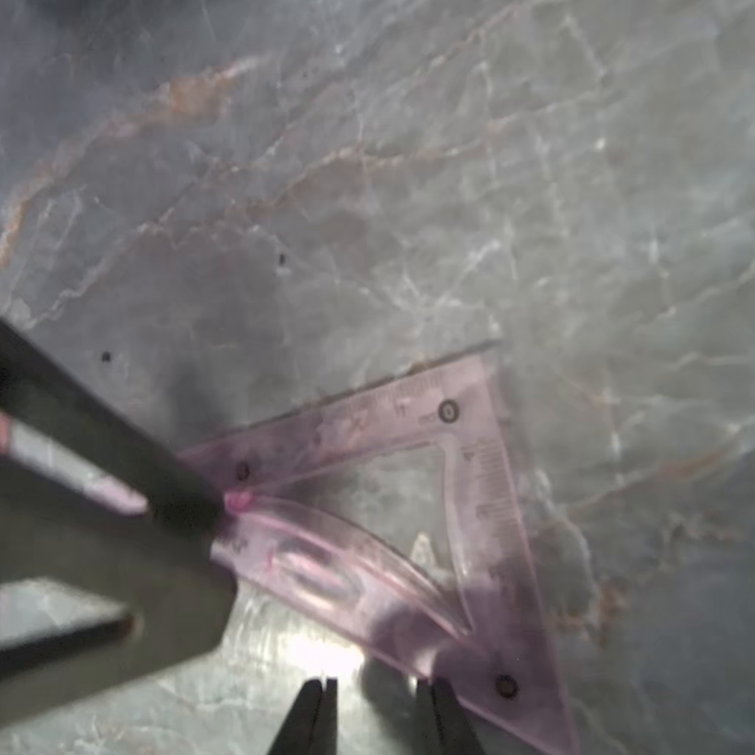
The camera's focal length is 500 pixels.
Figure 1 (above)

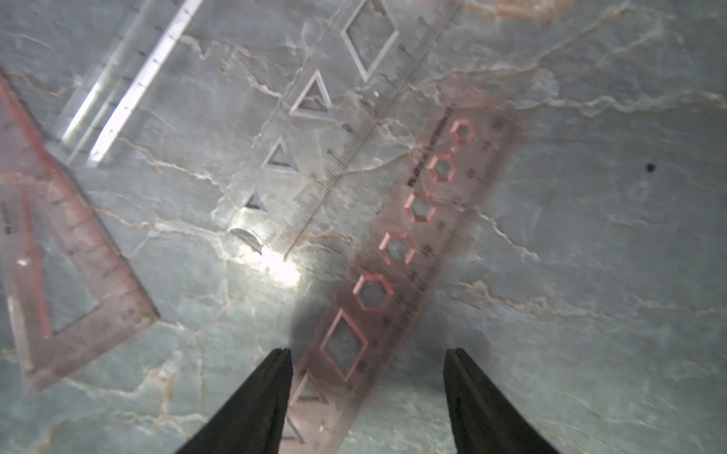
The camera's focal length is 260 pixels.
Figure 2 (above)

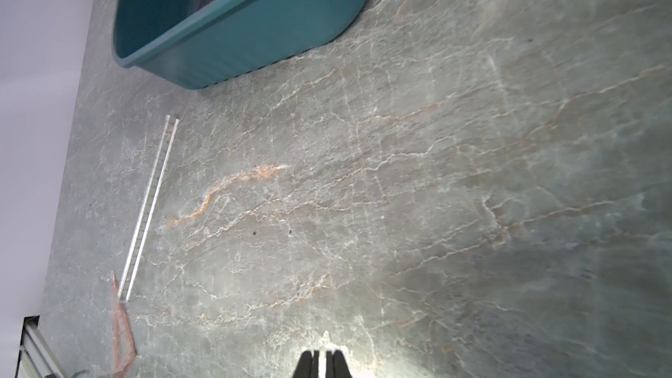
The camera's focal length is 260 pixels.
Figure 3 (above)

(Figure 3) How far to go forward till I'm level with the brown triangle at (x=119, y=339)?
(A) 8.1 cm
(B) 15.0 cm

B

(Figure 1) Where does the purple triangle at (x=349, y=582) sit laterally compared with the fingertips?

0.5 cm left

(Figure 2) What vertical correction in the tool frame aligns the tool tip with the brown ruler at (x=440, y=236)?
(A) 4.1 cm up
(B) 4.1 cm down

A

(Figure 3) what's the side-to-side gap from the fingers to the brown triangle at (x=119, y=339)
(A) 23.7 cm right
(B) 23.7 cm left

B

